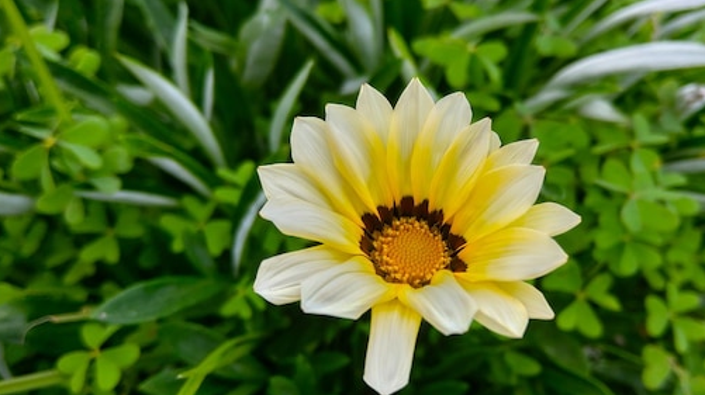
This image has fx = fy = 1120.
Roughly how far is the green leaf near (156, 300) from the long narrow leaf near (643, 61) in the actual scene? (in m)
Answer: approx. 0.169 m
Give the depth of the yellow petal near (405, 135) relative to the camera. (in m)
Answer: approx. 0.250 m
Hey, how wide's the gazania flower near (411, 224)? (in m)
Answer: approx. 0.068 m
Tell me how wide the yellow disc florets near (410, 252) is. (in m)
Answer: approx. 0.019 m
